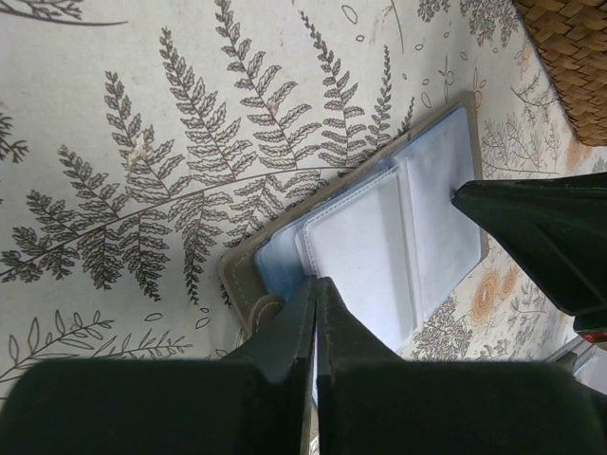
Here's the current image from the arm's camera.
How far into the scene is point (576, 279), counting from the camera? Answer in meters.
About 0.184 meters.

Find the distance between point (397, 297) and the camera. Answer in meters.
About 0.191 meters.

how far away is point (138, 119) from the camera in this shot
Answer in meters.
About 0.105 meters.

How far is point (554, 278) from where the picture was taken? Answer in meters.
About 0.189 meters.

